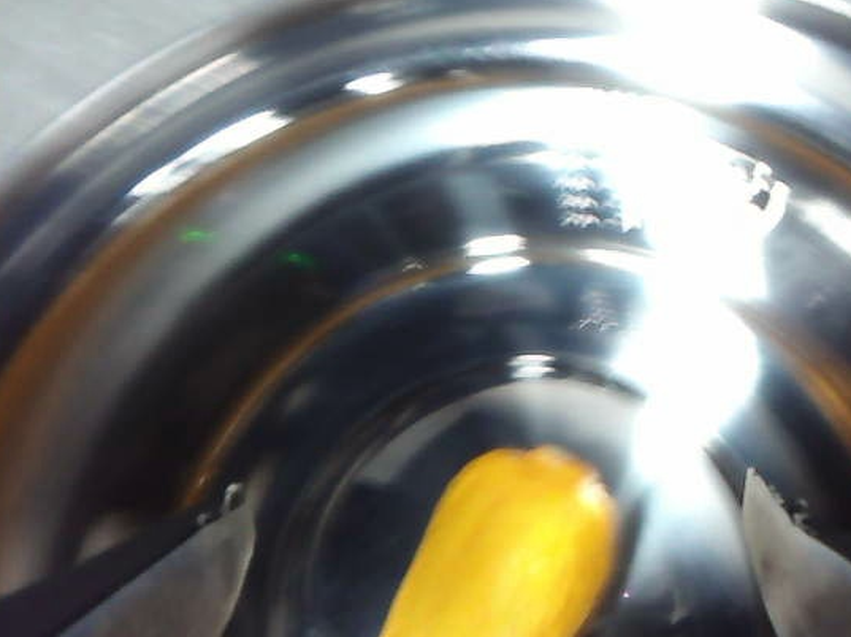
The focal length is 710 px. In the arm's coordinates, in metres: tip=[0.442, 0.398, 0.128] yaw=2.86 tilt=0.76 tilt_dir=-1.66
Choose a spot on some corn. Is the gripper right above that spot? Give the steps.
Corn: at (492, 601)
Where the gripper would land: (519, 525)
Gap right in the image ≈ -0.007 m
Gap up in the image ≈ -0.016 m
Image right, in the arm's axes = (cos(yaw), sin(yaw)) = (cos(2.86), sin(2.86)) = (-0.961, 0.278)
Image up, in the arm's axes = (-sin(yaw), cos(yaw)) = (-0.278, -0.961)
Move = gap right × image right + gap up × image up = -0.007 × (-0.961, 0.278) + (-0.016) × (-0.278, -0.961) = (0.011, 0.013) m
Target = tip + move = (0.442, 0.398) + (0.011, 0.013) = (0.453, 0.411) m
Length of the move = √(0.011² + 0.013²) = 0.017 m
Lined up (within 0.02 m)? 0.017 < 0.02, so yes
